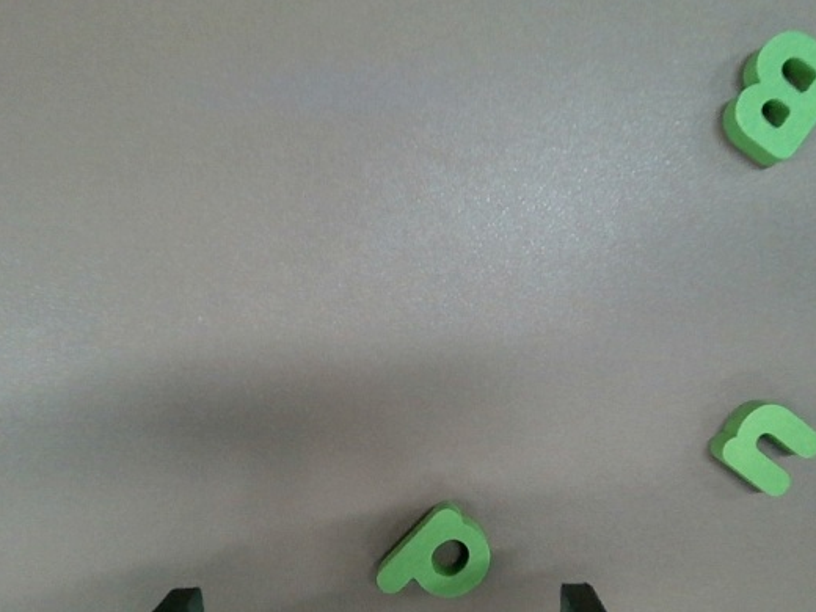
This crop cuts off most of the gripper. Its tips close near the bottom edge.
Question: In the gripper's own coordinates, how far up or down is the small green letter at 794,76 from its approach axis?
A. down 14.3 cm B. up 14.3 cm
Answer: B

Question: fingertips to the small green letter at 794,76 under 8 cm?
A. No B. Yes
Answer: A

